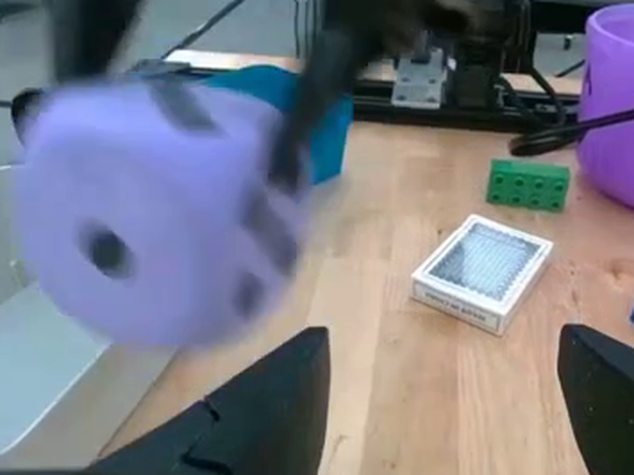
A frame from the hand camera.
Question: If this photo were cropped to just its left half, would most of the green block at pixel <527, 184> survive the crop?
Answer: no

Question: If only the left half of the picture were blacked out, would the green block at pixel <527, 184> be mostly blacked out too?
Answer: no

